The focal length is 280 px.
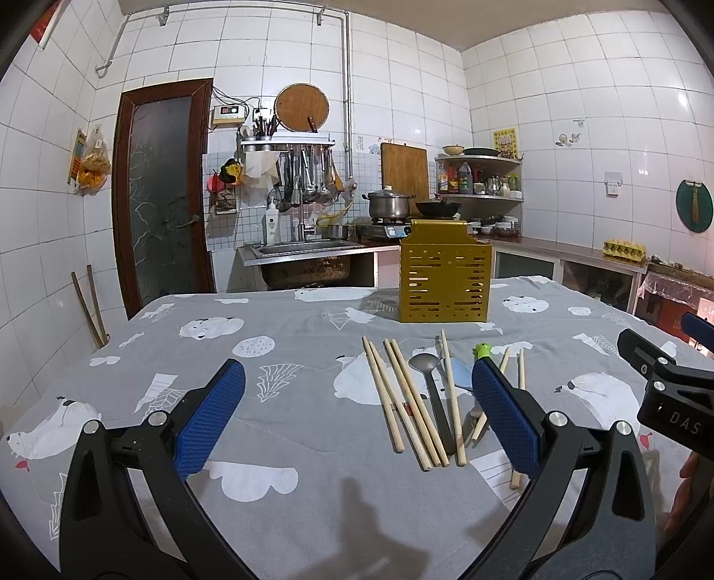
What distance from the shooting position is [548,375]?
25.7 centimetres

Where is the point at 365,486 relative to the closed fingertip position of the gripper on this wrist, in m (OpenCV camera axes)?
(0.006, 0.108, 0.026)

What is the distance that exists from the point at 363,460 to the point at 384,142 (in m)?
2.029

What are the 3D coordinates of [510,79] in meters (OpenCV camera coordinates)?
(1.356, -1.805, 1.640)

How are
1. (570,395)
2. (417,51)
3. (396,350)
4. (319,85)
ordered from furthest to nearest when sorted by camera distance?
(417,51) → (319,85) → (396,350) → (570,395)

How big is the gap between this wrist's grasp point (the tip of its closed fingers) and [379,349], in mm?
241

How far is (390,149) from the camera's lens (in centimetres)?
185.6

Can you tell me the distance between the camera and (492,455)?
169 mm

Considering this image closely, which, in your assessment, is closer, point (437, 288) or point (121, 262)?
point (437, 288)

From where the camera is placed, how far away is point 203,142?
51.49 inches

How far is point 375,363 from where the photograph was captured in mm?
324

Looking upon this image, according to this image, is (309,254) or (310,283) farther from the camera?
(310,283)

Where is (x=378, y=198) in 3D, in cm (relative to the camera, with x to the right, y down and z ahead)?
(12.5, -49.4, 153.5)

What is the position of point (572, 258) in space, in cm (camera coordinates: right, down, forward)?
(118.5, -13.8, 117.1)

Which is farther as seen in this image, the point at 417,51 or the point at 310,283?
the point at 417,51

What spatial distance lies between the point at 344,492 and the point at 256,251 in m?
1.234

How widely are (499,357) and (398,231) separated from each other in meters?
1.186

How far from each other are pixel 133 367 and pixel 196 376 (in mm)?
114

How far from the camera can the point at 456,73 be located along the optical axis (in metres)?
2.004

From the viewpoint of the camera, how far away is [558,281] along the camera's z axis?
1277mm

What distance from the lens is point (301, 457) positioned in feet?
0.602

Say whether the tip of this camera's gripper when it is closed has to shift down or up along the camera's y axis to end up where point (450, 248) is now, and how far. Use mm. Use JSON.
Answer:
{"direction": "up", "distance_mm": 91}

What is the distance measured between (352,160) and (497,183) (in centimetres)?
114.9

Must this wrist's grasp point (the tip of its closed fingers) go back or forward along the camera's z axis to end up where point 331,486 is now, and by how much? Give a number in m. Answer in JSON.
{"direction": "forward", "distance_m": 0.026}

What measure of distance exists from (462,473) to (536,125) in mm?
2458

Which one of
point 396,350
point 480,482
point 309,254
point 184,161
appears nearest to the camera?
point 480,482

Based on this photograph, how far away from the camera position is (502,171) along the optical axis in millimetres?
1971
